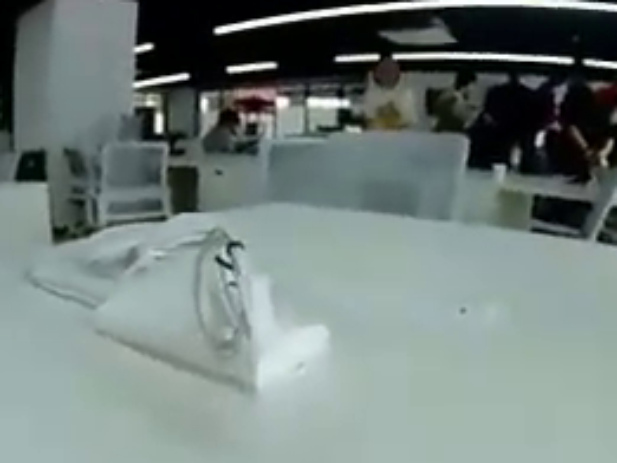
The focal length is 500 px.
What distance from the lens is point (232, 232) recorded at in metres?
0.914

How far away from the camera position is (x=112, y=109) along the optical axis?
15.744ft

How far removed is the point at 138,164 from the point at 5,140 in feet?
9.186

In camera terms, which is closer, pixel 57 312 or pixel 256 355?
pixel 256 355

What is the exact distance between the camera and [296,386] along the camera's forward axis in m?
0.356

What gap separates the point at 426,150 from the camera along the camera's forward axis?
4.178 ft

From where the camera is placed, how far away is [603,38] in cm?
365.6

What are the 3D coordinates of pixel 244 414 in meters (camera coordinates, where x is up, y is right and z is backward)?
(-0.121, -0.043, -0.315)

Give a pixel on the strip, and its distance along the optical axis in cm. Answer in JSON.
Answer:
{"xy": [294, 353], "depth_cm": 37.8}

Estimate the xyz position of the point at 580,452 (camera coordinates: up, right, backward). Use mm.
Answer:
(-137, 173, -260)

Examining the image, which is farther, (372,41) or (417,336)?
(372,41)

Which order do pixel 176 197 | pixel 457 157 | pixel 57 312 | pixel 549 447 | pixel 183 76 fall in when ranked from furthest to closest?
pixel 183 76
pixel 176 197
pixel 457 157
pixel 57 312
pixel 549 447

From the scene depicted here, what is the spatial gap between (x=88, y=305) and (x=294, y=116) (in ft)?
16.446

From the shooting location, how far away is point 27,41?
4.636 m

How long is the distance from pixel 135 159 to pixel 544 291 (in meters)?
3.107

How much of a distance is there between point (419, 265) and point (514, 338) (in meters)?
0.280

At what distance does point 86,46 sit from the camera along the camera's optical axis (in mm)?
4619

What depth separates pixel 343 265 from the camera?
27.41 inches
